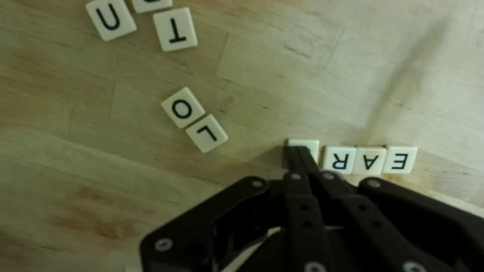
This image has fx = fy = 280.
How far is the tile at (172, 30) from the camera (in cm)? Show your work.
Physical span: about 1.9 cm
Opposite edges: (157, 34), (193, 25)
Apparent span = sqrt((193 - 157)^2 + (34 - 25)^2) = 37 px
Depth = focal length * physical span / apparent span = 280 * 1.9 / 37 = 14.4 cm
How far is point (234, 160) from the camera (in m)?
0.177
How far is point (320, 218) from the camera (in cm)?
9.1
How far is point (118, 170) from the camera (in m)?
0.179
